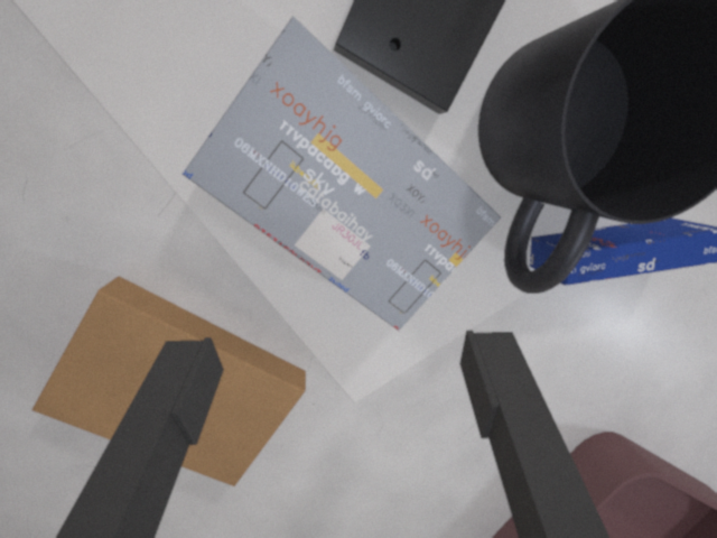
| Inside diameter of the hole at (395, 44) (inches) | 0.2 |
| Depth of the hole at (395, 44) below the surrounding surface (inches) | 0.3 |
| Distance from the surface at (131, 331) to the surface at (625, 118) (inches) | 9.8 |
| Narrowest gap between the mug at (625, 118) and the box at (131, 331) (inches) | 4.4 |
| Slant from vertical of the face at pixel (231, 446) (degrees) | 90 |
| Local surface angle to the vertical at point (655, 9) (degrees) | 0 |
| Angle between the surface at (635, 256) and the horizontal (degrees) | 0 |
